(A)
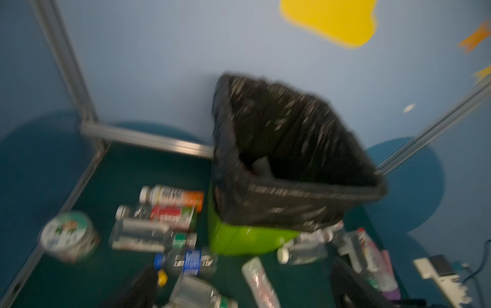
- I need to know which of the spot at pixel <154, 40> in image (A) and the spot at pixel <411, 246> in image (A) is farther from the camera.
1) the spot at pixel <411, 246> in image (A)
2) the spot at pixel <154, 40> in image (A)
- 1)
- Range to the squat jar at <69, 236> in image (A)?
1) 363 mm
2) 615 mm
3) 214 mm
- 1)
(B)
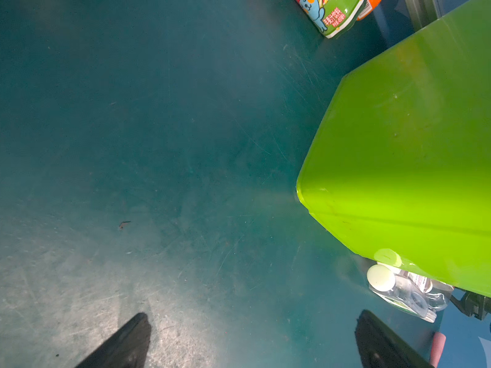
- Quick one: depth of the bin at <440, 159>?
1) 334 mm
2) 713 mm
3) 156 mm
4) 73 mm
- 3)
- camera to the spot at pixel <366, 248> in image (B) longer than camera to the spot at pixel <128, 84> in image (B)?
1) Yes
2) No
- 1)
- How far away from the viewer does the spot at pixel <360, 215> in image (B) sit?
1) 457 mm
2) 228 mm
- 2)
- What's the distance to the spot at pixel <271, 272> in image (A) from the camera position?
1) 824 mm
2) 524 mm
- 2)
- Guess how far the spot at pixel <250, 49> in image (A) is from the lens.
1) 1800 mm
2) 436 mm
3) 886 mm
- 2)
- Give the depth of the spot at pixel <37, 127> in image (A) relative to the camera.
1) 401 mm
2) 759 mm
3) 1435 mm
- 1)
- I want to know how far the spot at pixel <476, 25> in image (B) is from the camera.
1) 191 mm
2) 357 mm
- 1)
